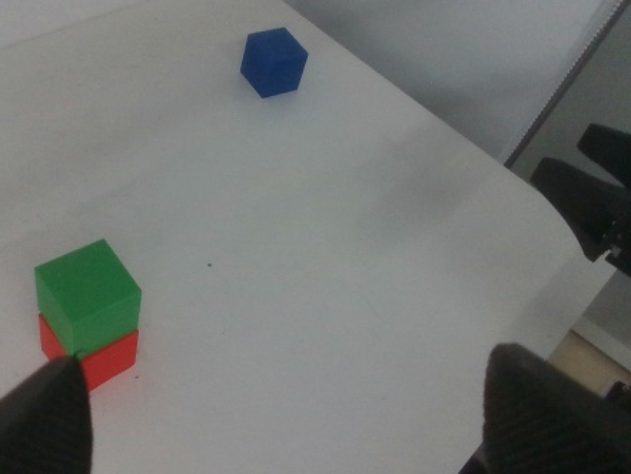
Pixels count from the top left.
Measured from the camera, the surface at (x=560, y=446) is 94 mm away.
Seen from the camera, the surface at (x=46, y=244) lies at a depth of 537 mm.
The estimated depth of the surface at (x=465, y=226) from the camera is 670 mm.
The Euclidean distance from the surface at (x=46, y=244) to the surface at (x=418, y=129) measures 424 mm.
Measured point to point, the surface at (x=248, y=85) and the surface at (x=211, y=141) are 103 mm apart.
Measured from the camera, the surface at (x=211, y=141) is 660 mm away.
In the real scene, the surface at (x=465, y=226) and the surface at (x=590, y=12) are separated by 290 mm, point to point.
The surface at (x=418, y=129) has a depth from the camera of 747 mm.
